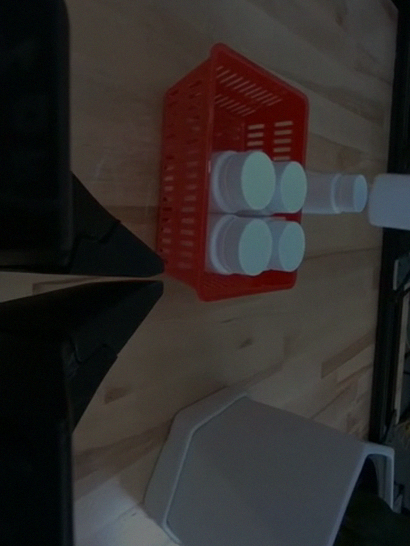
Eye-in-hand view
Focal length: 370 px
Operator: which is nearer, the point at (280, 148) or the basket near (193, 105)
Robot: the basket near (193, 105)
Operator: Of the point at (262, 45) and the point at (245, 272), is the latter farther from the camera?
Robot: nope
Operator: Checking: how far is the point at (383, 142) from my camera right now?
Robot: 55.6 cm
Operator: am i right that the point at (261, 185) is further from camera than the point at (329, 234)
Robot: nope
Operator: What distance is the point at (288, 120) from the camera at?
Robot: 28.7 cm
